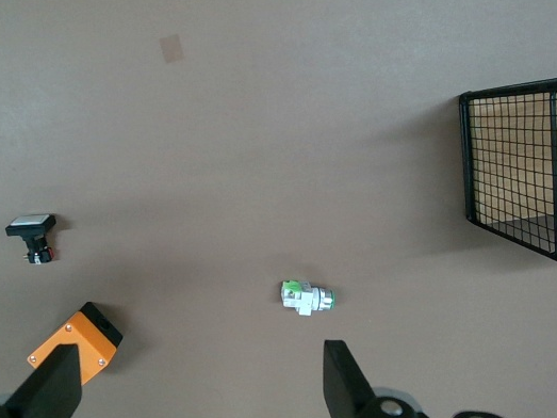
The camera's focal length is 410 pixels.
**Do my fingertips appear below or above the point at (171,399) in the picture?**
above

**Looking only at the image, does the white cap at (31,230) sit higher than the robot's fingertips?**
yes

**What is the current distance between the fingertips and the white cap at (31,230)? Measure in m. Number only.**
0.415

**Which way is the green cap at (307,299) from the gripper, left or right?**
right

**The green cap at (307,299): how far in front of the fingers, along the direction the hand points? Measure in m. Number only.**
0.331

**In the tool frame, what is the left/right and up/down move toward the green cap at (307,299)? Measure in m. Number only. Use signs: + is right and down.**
(0.103, 0.093)

